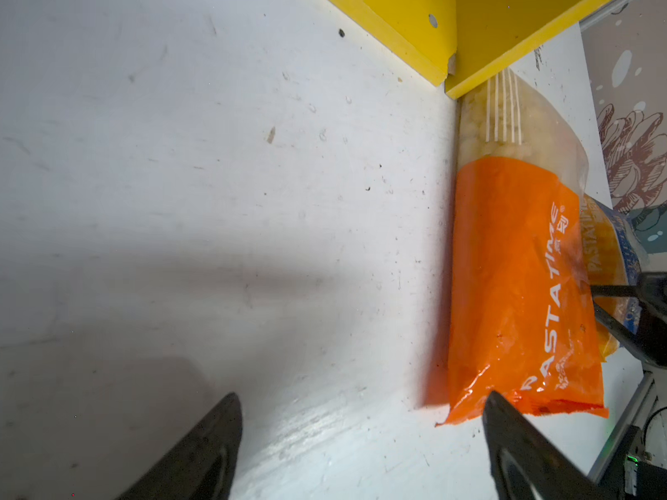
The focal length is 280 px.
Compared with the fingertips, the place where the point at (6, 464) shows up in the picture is lower.
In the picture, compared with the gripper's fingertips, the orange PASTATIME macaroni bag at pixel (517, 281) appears higher.
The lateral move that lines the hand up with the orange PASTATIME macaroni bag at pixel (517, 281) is 9.9 centimetres right.
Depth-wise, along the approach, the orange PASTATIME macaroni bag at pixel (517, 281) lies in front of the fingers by 8.4 centimetres.
